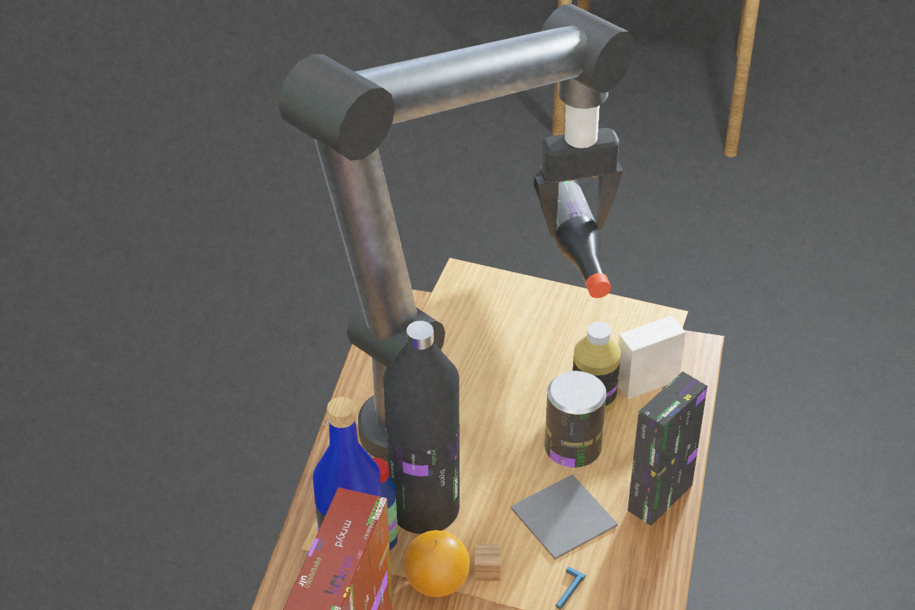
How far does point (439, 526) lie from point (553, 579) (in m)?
0.156

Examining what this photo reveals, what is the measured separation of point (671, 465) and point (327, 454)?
43.9 cm

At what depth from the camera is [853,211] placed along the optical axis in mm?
3370

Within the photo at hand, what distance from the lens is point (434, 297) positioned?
2.294 m

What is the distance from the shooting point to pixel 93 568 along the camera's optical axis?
2.705 metres

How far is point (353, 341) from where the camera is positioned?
198.2cm

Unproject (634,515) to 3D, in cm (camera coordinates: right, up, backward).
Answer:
(22.1, -26.3, -200.9)

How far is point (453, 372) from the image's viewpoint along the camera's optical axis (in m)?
1.847

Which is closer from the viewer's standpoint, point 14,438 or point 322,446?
point 322,446

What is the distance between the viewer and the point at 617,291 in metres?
3.193

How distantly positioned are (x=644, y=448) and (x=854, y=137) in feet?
6.041

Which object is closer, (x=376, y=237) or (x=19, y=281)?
(x=376, y=237)

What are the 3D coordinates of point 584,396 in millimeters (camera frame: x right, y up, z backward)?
(158, -114, -2004)

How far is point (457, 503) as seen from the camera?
198.9cm

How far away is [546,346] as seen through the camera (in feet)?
7.289

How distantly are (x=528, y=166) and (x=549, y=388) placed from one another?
1.521 metres

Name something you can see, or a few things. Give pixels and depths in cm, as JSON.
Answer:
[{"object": "can", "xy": [575, 418], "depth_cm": 199.4}]

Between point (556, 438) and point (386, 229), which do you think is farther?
point (556, 438)
